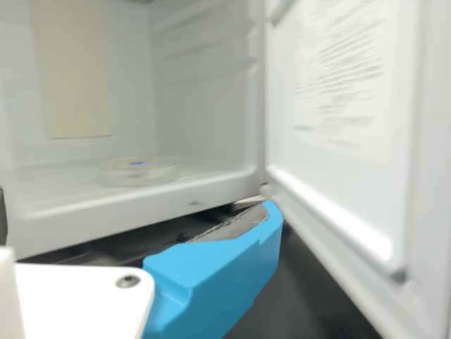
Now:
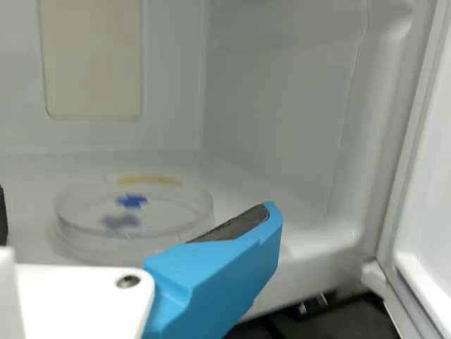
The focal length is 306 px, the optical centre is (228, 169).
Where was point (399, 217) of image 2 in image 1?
[267, 151]
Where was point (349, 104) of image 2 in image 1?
[239, 104]
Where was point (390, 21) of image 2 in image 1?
[248, 64]
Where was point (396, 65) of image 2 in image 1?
[254, 84]
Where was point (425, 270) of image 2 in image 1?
[276, 167]
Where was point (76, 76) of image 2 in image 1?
[67, 109]
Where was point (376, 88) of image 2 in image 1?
[248, 95]
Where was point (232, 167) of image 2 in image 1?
[183, 157]
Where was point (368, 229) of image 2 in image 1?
[258, 164]
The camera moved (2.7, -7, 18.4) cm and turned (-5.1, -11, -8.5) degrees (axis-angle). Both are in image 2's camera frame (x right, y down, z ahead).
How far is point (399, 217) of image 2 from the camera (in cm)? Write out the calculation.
In image 1: (267, 151)
Lens distortion: small
Without the rotation = (267, 151) rotated by (5.1, 11, 8.5) degrees = (334, 133)
Parallax in y = 133 − 217 = -84 px
Pixels from centre = 133 − 169 = -36 px
Depth = (focal length × move down − pixels from centre × move ahead) / parallax = (306 × (-7) − (-36) × 18.4) / (-84) = (-2142 − (-662.4)) / (-84) = -1479.6 / (-84) = 17.6 cm
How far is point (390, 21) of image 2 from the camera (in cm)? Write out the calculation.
In image 1: (248, 64)
Lens distortion: small
Without the rotation = (248, 64) rotated by (5.1, 11, 8.5) degrees = (329, 37)
Parallax in x = 329 − 390 = -61 px
Pixels from centre = 329 − 228 = 101 px
Depth = (focal length × move right − pixels from centre × move ahead) / parallax = (306 × 2.7 − 101 × 18.4) / (-61) = (826.2 − 1858.4) / (-61) = -1032.2 / (-61) = 16.9 cm
